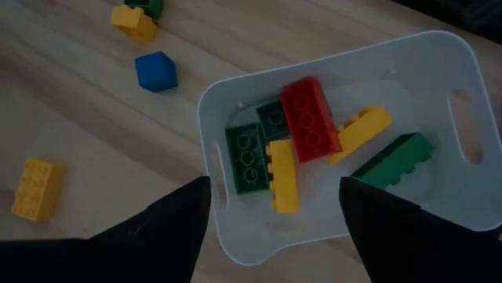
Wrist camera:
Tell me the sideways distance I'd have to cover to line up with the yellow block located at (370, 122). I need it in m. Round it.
Right: 0.09 metres.
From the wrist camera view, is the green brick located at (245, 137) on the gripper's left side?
Yes.
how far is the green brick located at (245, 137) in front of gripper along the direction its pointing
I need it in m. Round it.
Around 0.13 metres.
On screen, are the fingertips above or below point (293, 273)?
Above.
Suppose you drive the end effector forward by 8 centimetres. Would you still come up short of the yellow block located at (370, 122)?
Yes.
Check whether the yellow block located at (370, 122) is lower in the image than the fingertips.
No.
